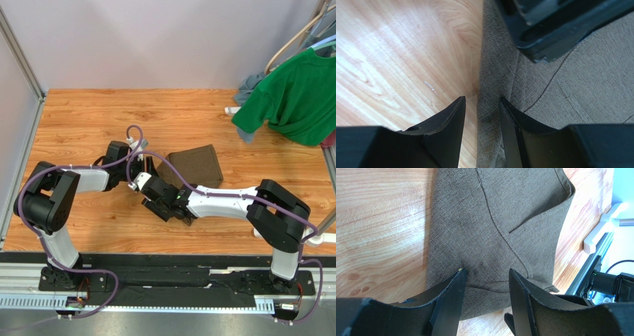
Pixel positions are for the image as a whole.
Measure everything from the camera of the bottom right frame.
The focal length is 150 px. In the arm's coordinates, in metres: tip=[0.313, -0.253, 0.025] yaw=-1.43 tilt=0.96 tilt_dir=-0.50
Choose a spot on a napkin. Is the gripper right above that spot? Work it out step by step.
Napkin: at (497, 220)
Where the gripper would land: (474, 268)
Gap right in the image ≈ 0.031 m
Gap up in the image ≈ 0.052 m
Image right, in the arm's axes = (cos(yaw), sin(yaw)) = (cos(-1.43), sin(-1.43)) = (0.140, -0.990)
Image up, in the arm's axes = (-sin(yaw), cos(yaw)) = (0.990, 0.140)
Move = gap right × image right + gap up × image up = 0.031 × (0.140, -0.990) + 0.052 × (0.990, 0.140) = (0.056, -0.023) m
New position = tip + move = (0.313, -0.253) + (0.056, -0.023) = (0.369, -0.276) m
Length of the move = √(0.056² + (-0.023)²) = 0.061 m
Lined up (within 0.02 m)? 0.061 ≥ 0.02, so no
